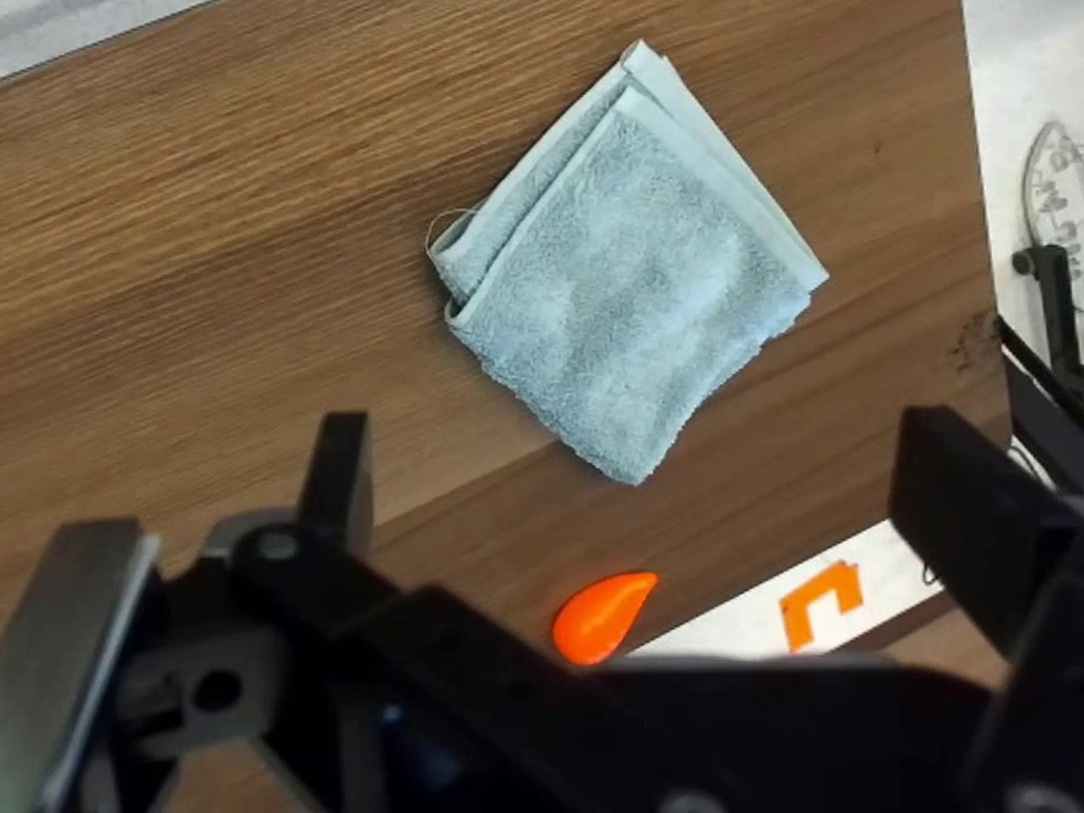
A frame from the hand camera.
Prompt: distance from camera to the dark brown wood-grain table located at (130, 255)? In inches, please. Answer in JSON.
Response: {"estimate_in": 18.3}

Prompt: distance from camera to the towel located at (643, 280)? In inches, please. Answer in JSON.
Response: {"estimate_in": 21.0}

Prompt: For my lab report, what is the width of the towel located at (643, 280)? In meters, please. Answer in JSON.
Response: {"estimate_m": 0.177}

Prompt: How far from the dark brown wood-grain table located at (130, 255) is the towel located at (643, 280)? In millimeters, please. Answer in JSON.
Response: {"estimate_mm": 265}

